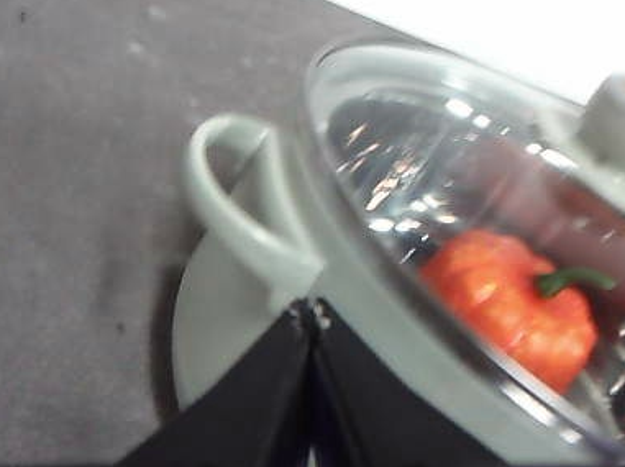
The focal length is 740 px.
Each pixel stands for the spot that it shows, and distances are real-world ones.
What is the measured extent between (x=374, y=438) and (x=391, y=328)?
0.129m

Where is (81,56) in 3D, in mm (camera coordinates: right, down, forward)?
(-153, -118, 487)

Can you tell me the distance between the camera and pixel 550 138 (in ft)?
0.893

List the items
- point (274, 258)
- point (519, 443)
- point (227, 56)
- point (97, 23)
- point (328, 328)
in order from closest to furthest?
1. point (328, 328)
2. point (519, 443)
3. point (274, 258)
4. point (97, 23)
5. point (227, 56)

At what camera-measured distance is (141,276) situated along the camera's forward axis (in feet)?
1.200

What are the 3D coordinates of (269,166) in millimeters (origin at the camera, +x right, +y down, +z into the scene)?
(-15, -24, 259)

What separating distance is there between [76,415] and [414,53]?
0.219 m

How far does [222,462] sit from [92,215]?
1.043 ft

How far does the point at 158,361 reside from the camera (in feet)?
1.096

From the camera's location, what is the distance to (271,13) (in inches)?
27.58

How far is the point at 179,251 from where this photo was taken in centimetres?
39.2

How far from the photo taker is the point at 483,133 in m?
0.383

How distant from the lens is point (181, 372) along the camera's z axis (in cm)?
29.8

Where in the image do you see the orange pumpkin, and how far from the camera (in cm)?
(514, 303), 30.5 cm

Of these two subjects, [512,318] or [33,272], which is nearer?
[512,318]

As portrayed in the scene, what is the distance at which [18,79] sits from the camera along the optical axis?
43.5cm

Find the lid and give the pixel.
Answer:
[543, 236]

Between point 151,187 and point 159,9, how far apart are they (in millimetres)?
238

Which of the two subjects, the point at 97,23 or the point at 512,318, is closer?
the point at 512,318

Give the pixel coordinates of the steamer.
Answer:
[248,271]
